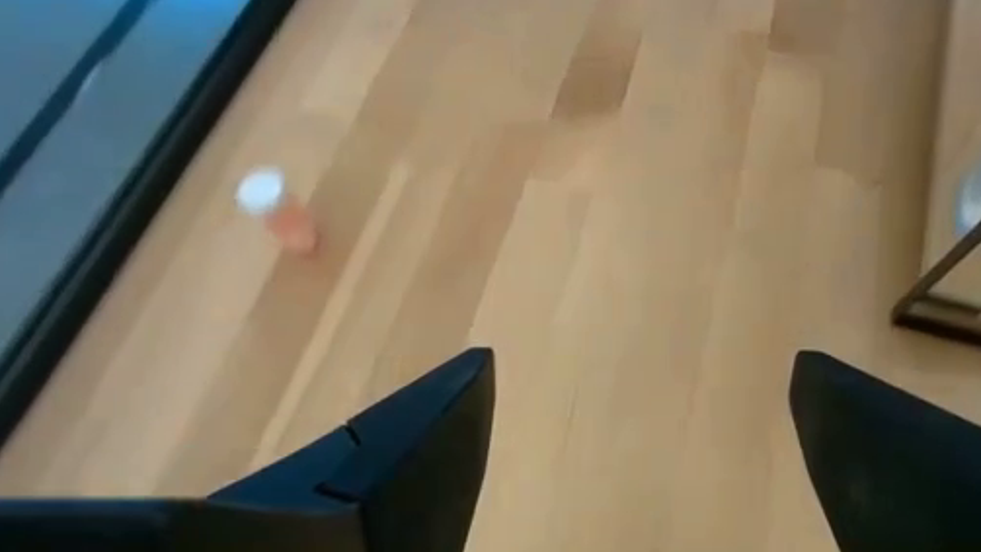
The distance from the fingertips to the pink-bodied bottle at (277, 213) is 332 mm.
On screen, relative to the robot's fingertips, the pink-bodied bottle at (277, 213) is higher.
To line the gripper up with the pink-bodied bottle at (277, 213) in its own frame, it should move 195 mm left and 38 mm down.
